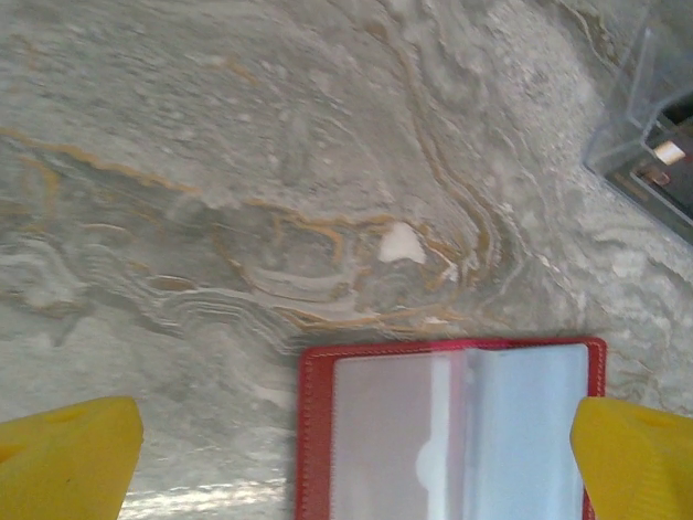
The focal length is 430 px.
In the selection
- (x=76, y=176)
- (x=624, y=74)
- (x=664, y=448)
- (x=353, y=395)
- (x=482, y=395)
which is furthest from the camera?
(x=624, y=74)

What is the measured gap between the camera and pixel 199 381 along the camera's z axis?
165 millimetres

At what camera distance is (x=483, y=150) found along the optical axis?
7.84 inches

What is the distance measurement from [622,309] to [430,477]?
13.6cm

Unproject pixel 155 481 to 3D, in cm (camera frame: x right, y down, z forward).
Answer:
(-7.2, 8.3, 16.1)

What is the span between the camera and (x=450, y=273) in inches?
7.72

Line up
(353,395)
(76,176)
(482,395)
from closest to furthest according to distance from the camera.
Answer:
(76,176) < (353,395) < (482,395)

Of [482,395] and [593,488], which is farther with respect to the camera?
[482,395]

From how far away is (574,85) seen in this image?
8.43 inches

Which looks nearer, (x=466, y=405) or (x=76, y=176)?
(x=76, y=176)

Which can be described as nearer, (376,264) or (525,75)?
(376,264)

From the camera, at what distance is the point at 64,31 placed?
14.8 cm

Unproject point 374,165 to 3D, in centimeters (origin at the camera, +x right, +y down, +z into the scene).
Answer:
(1.2, -4.0, 18.3)

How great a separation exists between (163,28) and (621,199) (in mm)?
229

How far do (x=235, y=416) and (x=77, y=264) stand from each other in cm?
8.1

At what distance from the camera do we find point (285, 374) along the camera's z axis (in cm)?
17.5

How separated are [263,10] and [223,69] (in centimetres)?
2.9

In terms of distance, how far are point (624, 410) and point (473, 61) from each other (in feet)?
0.546

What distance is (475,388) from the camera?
0.193m

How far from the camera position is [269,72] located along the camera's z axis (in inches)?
6.67

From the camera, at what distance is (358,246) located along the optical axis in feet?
0.598

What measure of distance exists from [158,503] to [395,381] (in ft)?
0.333

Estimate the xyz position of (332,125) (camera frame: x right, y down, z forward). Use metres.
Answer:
(-0.006, -0.055, 0.177)
